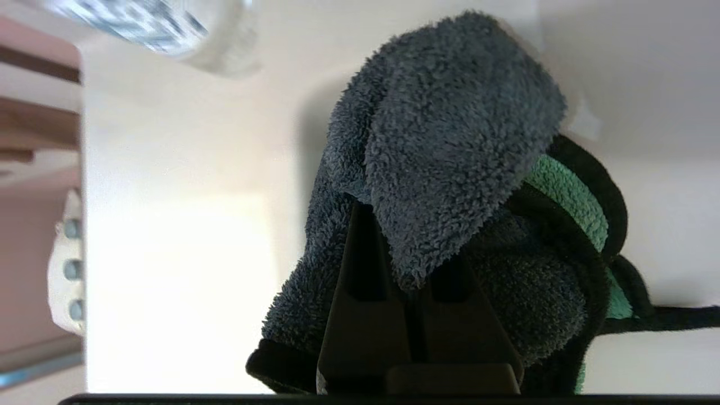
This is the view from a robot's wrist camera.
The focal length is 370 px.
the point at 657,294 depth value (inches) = 6.3
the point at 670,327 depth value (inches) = 6.0
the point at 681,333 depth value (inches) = 6.0
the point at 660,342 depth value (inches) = 6.0
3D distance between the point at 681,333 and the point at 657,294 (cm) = 1.7
